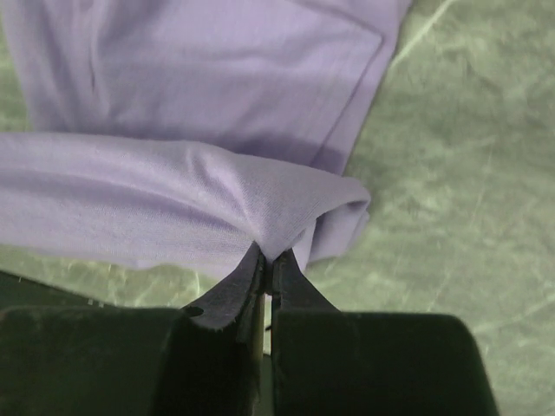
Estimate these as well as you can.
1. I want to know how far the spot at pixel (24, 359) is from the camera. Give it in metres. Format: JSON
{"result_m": 0.031}
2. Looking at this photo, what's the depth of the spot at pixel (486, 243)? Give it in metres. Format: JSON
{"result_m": 0.257}
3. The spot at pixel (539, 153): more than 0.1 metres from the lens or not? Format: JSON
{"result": true}
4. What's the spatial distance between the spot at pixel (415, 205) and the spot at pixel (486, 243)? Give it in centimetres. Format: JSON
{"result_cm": 6.4}
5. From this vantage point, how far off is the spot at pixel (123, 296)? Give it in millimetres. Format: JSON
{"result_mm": 332}
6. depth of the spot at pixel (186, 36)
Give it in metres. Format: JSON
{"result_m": 0.213}
